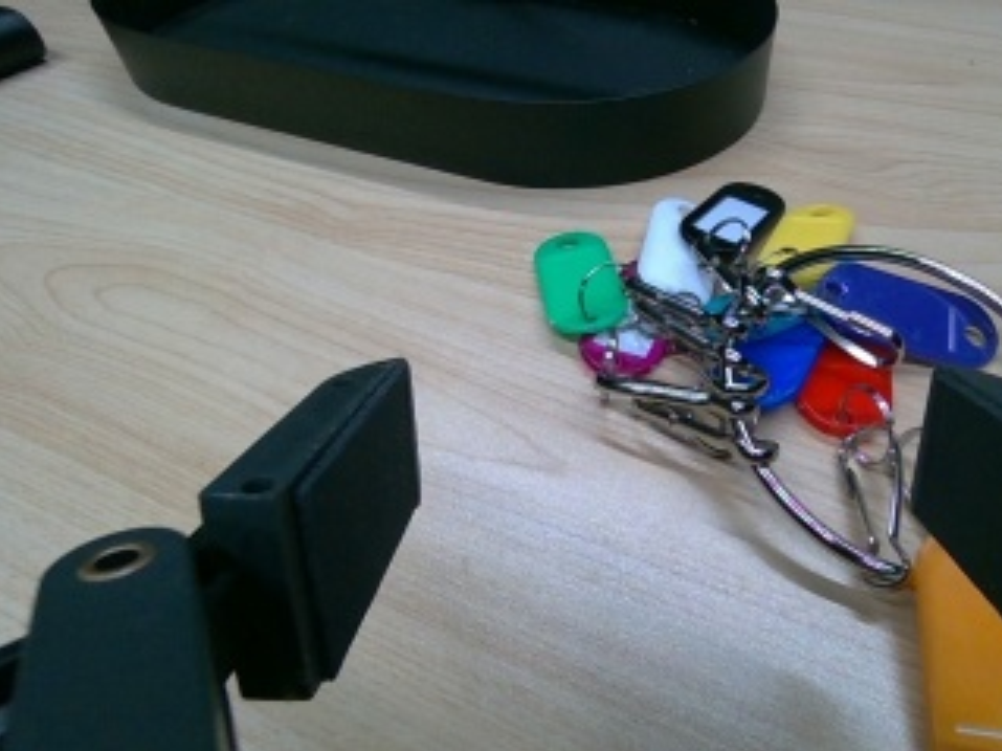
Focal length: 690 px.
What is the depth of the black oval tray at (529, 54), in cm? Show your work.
Physical span ~ 23.9 cm
Edges: (152, 94), (761, 94)
Apparent span = 761 - 152 = 609 px
Distance = focal length * physical span / apparent span = 690 * 23.9 / 609 = 27.1 cm
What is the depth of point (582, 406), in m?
0.17
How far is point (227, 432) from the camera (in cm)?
16.1
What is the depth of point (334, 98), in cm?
23.4
